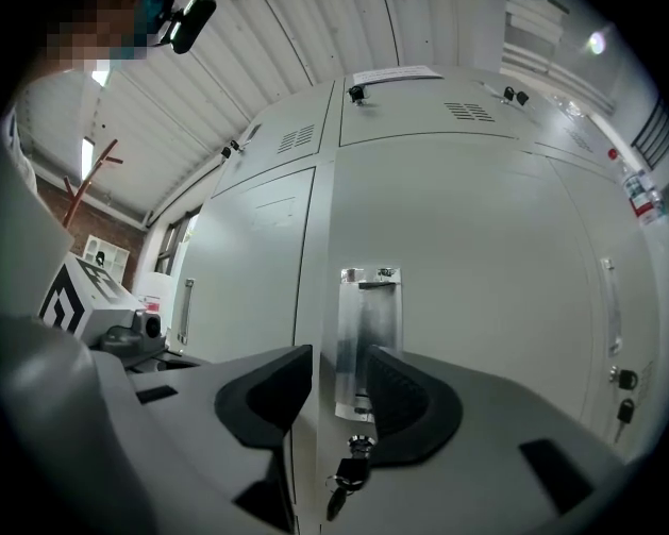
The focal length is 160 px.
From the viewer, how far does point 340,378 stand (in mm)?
106

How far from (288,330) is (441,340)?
0.123 m

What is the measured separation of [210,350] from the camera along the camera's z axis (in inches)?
6.39

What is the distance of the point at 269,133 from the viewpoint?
28.8 centimetres

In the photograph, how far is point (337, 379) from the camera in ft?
0.351

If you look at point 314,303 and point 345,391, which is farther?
point 314,303

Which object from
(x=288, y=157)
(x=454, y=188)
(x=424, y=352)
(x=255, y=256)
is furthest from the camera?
(x=288, y=157)

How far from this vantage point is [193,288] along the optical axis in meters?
0.210

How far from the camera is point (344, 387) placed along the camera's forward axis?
0.103 metres

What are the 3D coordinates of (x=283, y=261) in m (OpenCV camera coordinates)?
(-0.052, -0.007, 0.159)

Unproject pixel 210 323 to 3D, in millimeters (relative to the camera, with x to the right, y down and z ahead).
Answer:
(-163, 74, 174)

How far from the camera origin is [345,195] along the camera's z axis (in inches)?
6.19

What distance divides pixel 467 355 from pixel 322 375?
0.108 meters

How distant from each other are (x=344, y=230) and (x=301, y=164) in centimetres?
13.6

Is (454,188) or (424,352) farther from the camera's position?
(454,188)

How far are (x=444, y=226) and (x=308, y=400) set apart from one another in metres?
0.183

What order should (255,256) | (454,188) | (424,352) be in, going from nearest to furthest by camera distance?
1. (424,352)
2. (454,188)
3. (255,256)

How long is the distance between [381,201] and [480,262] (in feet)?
0.324

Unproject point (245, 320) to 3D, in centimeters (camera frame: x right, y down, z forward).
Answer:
(-9.6, 5.7, 15.5)

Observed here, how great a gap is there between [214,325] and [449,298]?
25.0cm

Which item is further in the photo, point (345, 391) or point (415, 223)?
point (415, 223)

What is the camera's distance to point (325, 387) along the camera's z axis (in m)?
0.110

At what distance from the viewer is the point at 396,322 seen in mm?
104
